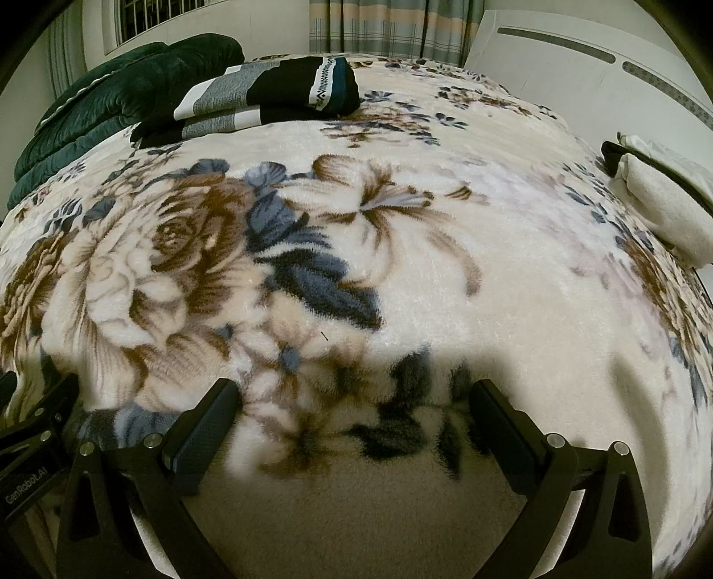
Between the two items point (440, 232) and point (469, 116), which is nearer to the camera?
point (440, 232)

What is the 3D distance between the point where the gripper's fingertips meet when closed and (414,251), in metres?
0.07

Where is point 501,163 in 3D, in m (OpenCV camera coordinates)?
(0.146, -0.144, 0.231)

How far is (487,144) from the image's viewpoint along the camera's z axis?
10.24 inches

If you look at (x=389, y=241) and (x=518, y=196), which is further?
(x=518, y=196)

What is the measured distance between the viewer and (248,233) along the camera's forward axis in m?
0.14

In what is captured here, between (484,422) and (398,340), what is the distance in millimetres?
50

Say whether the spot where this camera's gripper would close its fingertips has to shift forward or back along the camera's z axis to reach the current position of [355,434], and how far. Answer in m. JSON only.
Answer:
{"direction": "back", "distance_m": 0.037}

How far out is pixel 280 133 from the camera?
238 millimetres

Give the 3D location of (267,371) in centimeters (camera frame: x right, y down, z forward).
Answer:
(-3.7, 2.8, 10.2)

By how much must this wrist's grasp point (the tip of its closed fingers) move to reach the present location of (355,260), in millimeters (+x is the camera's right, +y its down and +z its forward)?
(-4, -57, 5)

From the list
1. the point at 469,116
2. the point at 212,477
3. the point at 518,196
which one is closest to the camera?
the point at 212,477

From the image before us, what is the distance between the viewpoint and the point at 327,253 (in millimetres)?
136

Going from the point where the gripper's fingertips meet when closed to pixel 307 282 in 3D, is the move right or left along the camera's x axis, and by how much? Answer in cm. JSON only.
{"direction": "left", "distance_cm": 2.6}

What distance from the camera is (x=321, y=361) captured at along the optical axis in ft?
0.35

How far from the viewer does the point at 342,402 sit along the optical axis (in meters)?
0.10

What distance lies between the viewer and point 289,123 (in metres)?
0.26

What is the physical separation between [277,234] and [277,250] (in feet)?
0.04

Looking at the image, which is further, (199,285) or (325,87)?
(325,87)

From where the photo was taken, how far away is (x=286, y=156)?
7.92 inches

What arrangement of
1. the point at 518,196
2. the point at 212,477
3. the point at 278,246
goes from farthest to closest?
the point at 518,196 > the point at 278,246 > the point at 212,477

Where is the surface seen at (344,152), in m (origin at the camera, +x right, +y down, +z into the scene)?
(-0.014, -0.129, 0.211)

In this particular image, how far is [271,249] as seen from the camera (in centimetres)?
13.5

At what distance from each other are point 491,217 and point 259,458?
192 millimetres

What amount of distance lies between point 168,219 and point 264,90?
18.7 cm

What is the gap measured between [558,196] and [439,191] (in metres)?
0.15

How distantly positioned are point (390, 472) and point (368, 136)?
0.888 feet
